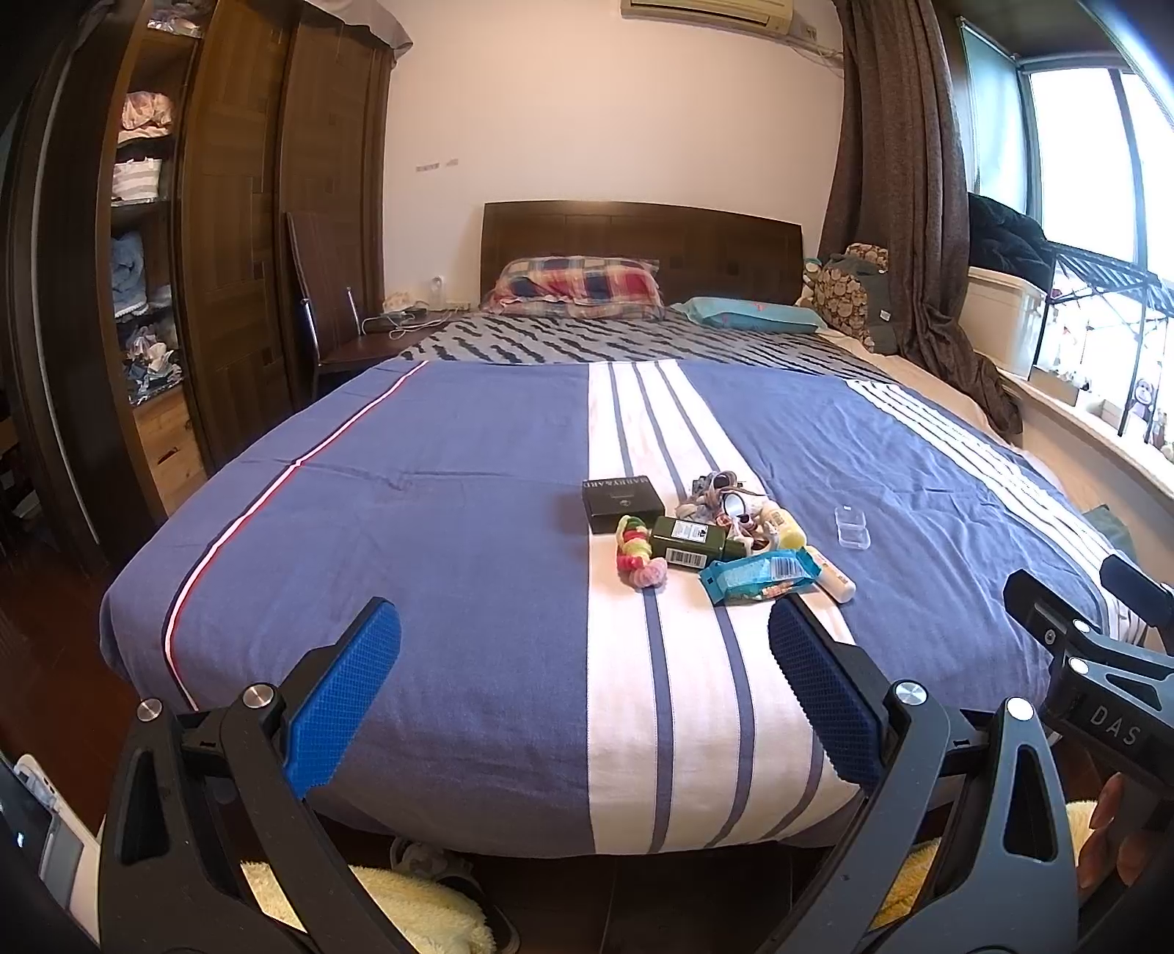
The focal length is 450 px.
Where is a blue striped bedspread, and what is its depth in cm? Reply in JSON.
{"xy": [441, 478], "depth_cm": 50.5}
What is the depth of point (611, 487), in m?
0.457
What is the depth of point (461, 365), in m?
0.967
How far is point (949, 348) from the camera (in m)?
1.090
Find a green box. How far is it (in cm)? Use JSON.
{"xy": [688, 541], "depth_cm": 36.9}
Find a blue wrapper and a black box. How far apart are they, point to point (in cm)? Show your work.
Blue wrapper: pixel (760, 577), depth ≈ 32.8 cm
Black box: pixel (622, 501), depth ≈ 43.4 cm
Gap in the image plane ≈ 11.5 cm
Depth gap = 43.4 − 32.8 = 10.6 cm
Straight-line distance = √(gap in the image plane² + depth gap²) = √(11.5² + 10.6²) = 15.6 cm
